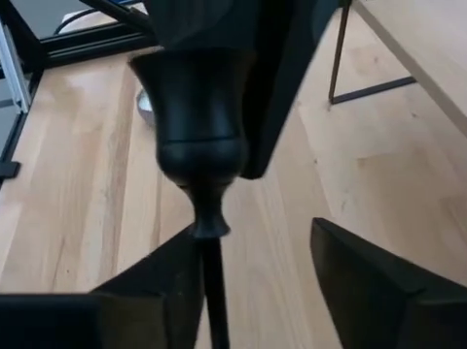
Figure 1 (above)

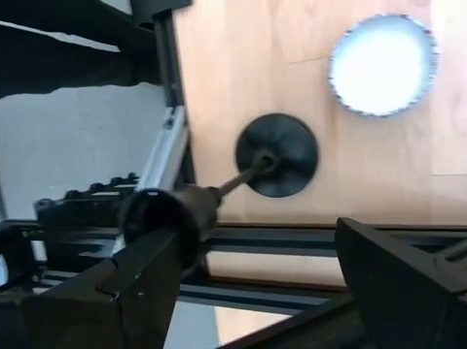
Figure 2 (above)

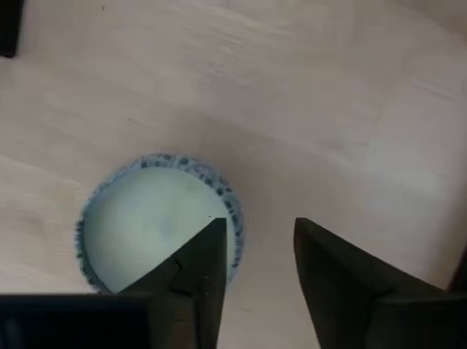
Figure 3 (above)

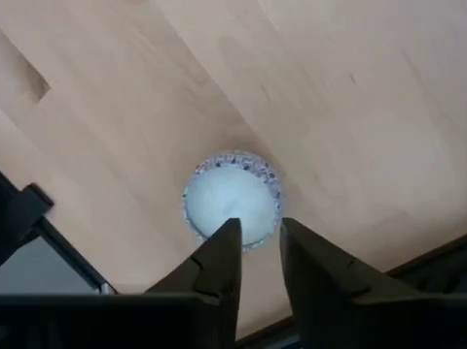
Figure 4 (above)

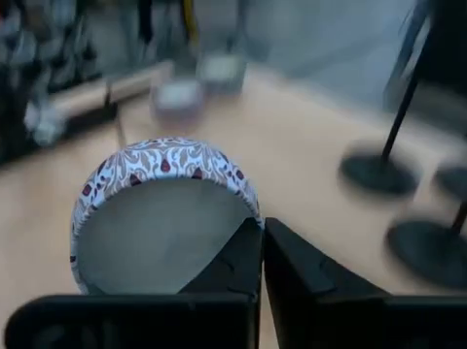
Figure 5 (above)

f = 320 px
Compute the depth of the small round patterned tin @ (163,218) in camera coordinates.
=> About 10.2 centimeters
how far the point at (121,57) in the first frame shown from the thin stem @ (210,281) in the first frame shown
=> About 55.7 centimeters
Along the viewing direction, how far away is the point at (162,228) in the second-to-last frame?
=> About 24.4 centimeters
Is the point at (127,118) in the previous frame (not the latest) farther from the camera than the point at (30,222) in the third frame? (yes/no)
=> Yes
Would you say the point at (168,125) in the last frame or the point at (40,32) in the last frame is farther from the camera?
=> The point at (40,32) in the last frame
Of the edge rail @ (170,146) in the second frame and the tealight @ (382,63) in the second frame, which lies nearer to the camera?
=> The tealight
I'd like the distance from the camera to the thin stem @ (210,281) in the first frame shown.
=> About 8.8 centimeters
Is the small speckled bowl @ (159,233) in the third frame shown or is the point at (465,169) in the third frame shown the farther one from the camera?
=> The point at (465,169) in the third frame shown
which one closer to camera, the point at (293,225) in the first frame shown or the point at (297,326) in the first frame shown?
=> The point at (297,326) in the first frame shown
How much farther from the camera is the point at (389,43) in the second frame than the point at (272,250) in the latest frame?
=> 9.9 centimeters
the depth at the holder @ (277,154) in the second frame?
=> About 23.9 centimeters
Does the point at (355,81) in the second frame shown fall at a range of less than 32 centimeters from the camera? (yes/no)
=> Yes
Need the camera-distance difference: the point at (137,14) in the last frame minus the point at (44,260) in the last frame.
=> About 222.0 centimeters
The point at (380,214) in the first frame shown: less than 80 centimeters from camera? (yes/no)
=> Yes
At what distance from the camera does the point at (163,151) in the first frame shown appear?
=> About 7.6 centimeters
